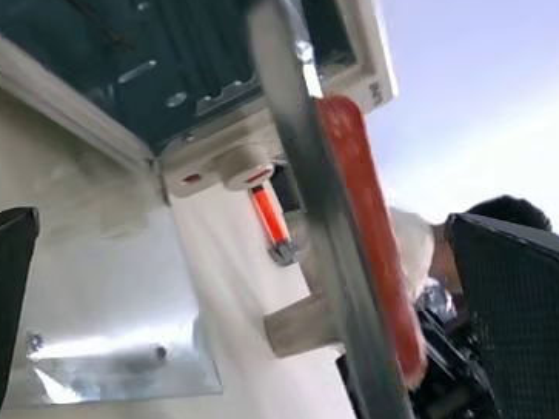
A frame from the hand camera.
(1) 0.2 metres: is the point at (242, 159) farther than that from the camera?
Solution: Yep.
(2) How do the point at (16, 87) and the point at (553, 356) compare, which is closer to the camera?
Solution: point at (553, 356)
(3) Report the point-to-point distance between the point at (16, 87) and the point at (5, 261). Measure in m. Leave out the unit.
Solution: 0.221
